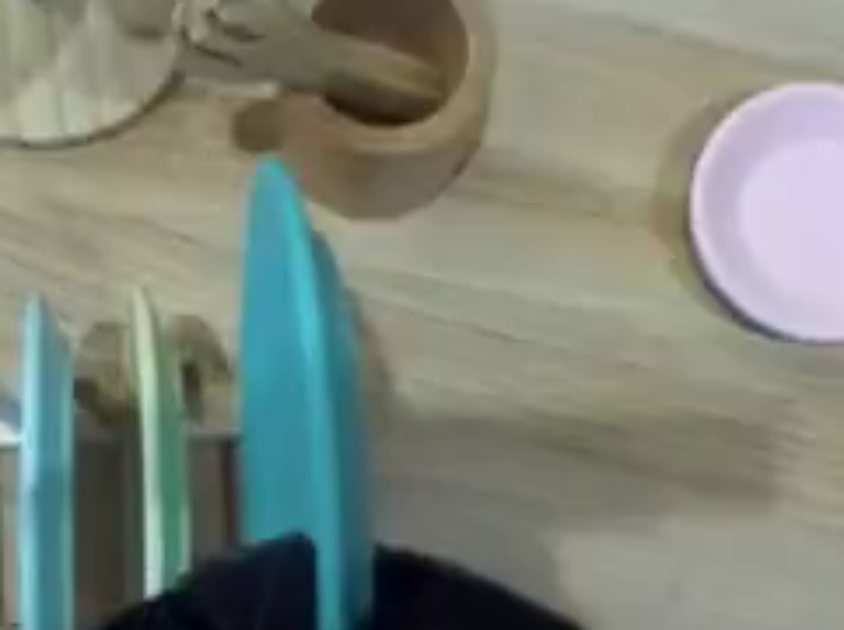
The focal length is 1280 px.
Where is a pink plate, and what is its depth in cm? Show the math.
Pixel: (821, 194)
Opposite edges: (819, 85), (819, 341)
Apparent size = 341 − 85 = 256 px
Real size ≈ 7.8 cm
Distance from the camera = focal length × real size / apparent size = 1280 × 7.8 / 256 = 39.0 cm
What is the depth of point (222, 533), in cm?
36.5
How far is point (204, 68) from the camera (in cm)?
30.2
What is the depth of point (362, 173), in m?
0.352
